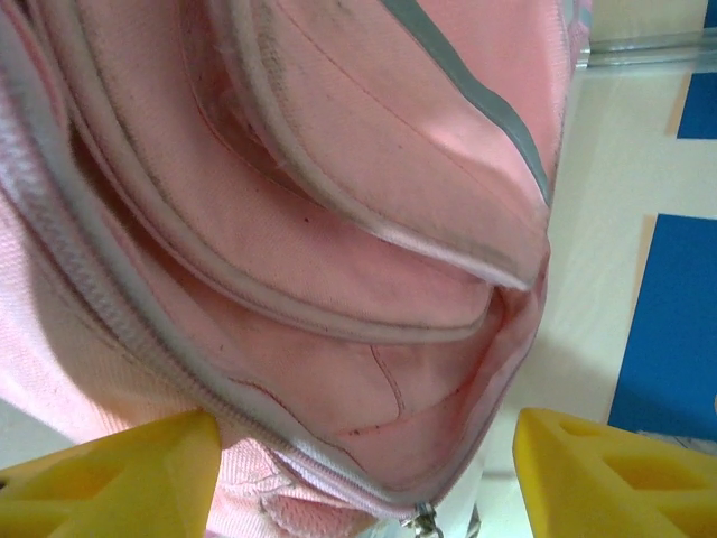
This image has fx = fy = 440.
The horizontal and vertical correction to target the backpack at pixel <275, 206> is 2.6 cm to the left and 3.2 cm up.
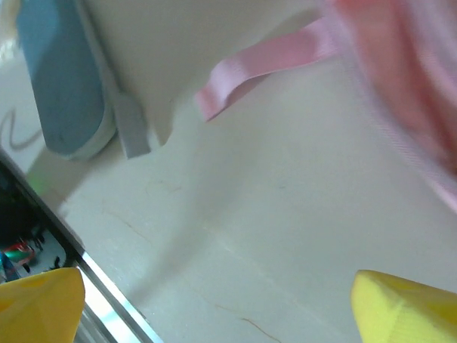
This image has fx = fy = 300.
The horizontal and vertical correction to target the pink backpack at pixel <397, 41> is 8.0 cm to the right and 6.8 cm up.
